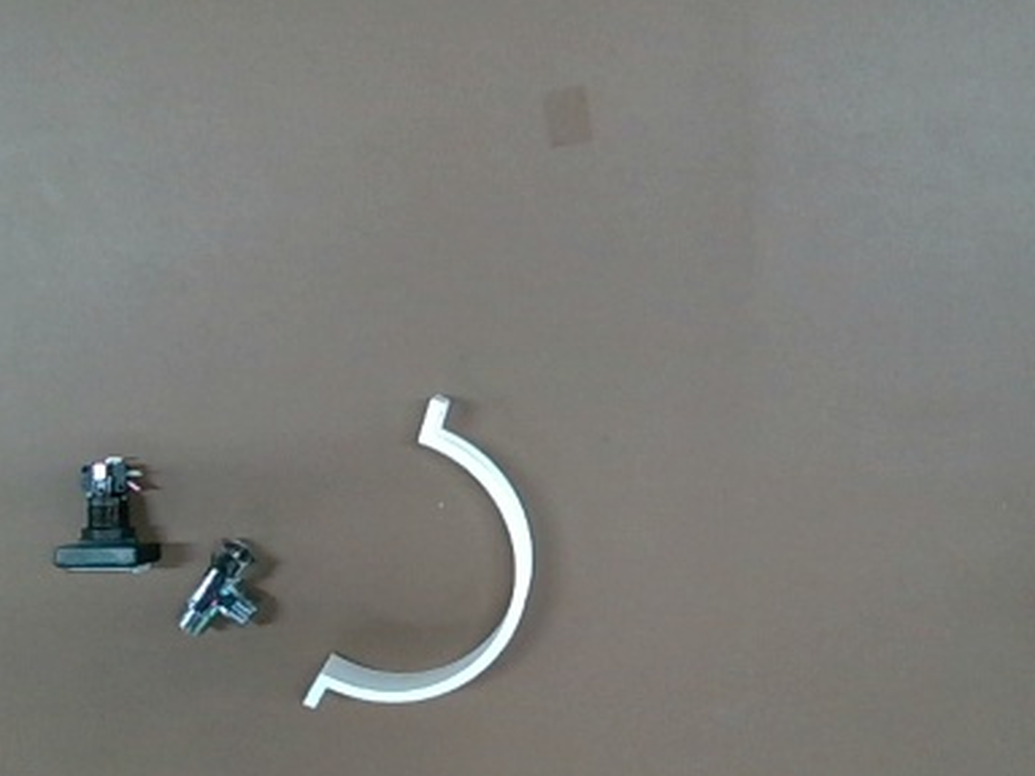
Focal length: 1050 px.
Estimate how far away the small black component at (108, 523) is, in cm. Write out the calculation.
Actual size ≈ 6.3 cm
Edge pixels: (108, 458), (108, 569)
Apparent size = 569 - 458 = 111 px
Distance from the camera = focal length · actual size / apparent size = 1050 · 6.3 / 111 = 59.6 cm
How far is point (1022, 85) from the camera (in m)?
0.529
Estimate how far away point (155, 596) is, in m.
0.618
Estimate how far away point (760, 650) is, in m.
0.586
